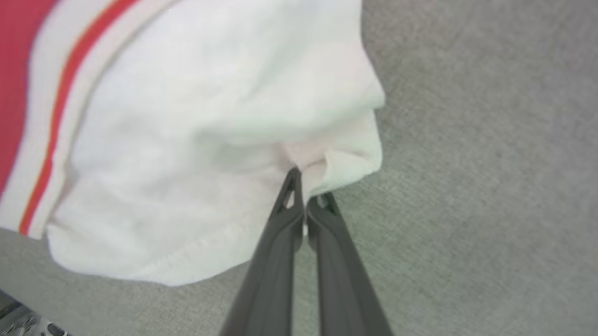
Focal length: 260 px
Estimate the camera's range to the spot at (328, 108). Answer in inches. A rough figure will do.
4 in
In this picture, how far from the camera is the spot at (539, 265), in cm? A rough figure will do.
12 cm
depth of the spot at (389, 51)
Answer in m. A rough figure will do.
0.09 m
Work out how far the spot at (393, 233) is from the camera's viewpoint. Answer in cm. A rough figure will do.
11 cm
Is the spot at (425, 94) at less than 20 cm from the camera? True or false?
true
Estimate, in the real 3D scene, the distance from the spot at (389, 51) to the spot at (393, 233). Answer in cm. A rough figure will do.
8 cm
